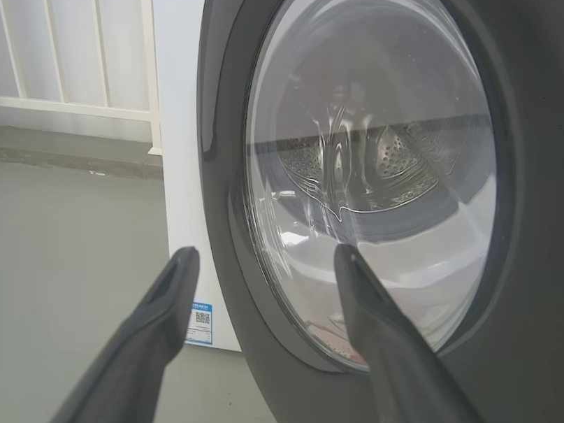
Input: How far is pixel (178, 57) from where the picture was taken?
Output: Approx. 410 mm
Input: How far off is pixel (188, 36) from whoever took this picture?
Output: Approx. 395 mm
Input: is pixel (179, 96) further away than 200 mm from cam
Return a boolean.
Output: True
